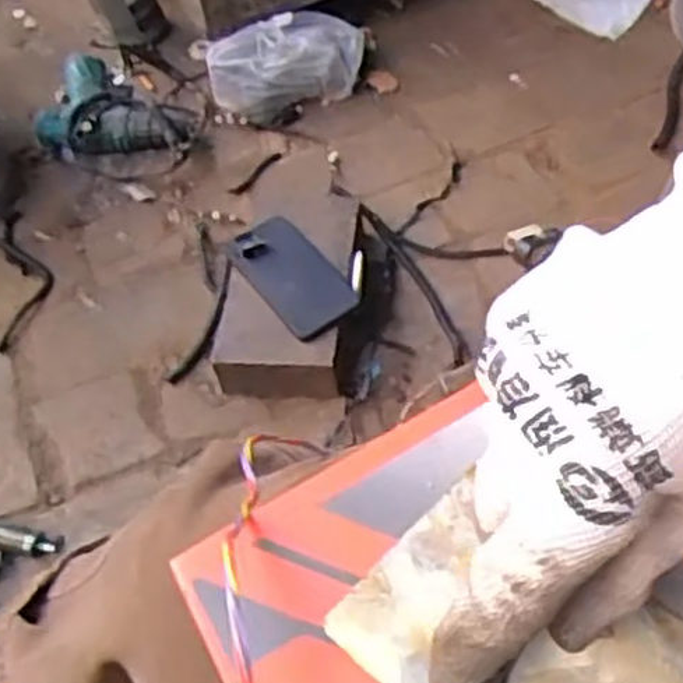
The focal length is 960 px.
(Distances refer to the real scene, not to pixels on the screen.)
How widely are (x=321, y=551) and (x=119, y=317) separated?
732 millimetres

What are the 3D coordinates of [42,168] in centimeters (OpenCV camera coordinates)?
(-34.9, -20.5, 115.4)

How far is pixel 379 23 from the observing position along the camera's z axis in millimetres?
1148

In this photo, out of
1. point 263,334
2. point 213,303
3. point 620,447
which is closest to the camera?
point 620,447

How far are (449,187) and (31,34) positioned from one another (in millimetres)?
573

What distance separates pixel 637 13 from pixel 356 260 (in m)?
0.605

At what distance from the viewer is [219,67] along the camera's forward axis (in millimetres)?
1097

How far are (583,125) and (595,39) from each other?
0.159 m

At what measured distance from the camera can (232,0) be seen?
109.5 centimetres

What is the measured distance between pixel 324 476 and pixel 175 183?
0.814 meters

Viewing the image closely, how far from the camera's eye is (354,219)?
99.7 cm

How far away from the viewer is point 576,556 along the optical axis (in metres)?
0.234

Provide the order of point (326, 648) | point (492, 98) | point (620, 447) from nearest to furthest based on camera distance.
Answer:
point (620, 447), point (326, 648), point (492, 98)

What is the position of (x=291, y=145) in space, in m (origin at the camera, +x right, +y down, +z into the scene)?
(-0.059, -0.231, 1.124)

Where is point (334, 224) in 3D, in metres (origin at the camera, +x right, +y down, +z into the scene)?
(-0.007, -0.123, 0.998)

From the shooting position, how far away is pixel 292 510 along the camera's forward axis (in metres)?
0.322

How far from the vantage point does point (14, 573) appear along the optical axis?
862mm

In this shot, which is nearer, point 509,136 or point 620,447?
point 620,447

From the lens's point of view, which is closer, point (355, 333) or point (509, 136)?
point (355, 333)

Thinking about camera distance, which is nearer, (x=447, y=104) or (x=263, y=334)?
(x=263, y=334)

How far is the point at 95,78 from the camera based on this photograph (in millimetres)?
1152

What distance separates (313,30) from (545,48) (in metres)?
0.309

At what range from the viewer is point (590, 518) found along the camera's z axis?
0.744 ft
